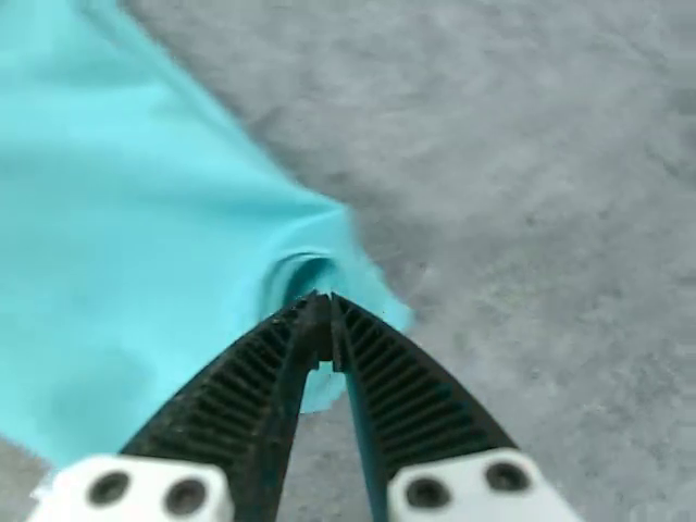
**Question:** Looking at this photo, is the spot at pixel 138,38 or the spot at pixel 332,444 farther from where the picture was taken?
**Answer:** the spot at pixel 332,444

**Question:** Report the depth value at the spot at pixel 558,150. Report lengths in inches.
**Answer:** approx. 7.7 inches

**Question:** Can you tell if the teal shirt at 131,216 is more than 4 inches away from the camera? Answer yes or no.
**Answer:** yes

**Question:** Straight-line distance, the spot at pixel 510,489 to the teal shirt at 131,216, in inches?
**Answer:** approx. 6.1 inches

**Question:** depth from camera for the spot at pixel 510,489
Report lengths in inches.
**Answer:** approx. 3.0 inches

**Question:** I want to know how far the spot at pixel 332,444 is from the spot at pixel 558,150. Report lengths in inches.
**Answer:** approx. 6.3 inches

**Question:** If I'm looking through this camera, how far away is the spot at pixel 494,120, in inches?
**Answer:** approx. 7.5 inches

